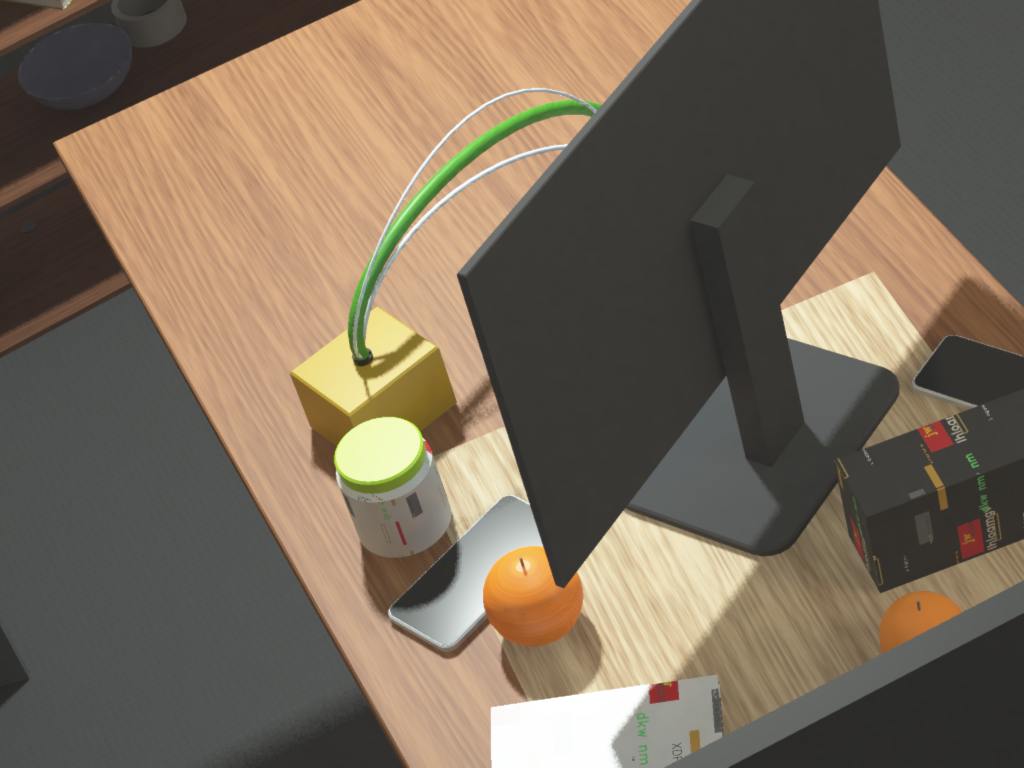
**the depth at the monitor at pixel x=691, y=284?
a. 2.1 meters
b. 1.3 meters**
a

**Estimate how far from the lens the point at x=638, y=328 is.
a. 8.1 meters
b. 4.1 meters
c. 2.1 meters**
c

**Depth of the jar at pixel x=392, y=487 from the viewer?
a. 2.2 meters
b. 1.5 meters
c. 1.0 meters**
a

